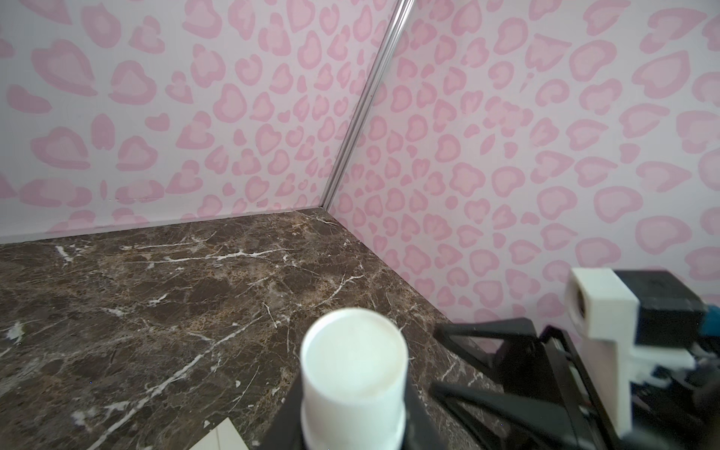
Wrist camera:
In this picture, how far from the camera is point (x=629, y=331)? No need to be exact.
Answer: Around 132 mm.
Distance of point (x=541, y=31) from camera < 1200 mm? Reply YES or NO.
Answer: YES
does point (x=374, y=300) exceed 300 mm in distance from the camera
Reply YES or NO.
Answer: YES
